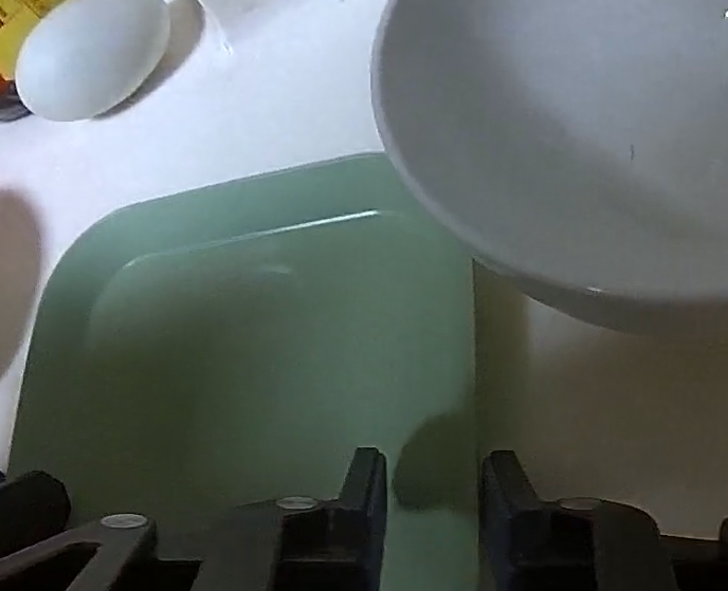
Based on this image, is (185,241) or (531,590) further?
(185,241)

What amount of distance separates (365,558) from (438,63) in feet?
0.356

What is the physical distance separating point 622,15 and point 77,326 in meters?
0.183

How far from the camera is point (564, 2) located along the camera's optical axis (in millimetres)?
180

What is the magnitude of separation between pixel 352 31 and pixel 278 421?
0.133m

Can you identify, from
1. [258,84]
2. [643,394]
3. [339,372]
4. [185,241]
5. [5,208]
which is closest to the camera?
[643,394]

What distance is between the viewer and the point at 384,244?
8.21 inches

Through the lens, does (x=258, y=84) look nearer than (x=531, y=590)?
No

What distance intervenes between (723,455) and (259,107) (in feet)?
0.586

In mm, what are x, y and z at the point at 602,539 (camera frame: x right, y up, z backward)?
(27, -29, -86)

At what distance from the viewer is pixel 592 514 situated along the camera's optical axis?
0.094 m

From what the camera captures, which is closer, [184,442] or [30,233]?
[184,442]

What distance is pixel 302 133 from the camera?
0.799 ft

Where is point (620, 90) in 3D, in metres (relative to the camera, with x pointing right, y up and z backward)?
(0.063, 0.051, -0.186)

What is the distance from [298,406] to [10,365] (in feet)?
0.385

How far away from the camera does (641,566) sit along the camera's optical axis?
0.258 feet

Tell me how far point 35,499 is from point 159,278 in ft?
0.256

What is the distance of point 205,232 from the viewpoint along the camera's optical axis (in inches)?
9.21

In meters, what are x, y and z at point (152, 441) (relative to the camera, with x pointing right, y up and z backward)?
(-0.059, -0.040, -0.213)

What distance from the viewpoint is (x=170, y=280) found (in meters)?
0.236

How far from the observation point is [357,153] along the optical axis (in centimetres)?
23.2

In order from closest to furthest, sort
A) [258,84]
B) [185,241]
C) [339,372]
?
[339,372]
[185,241]
[258,84]

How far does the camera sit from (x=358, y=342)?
7.89 inches
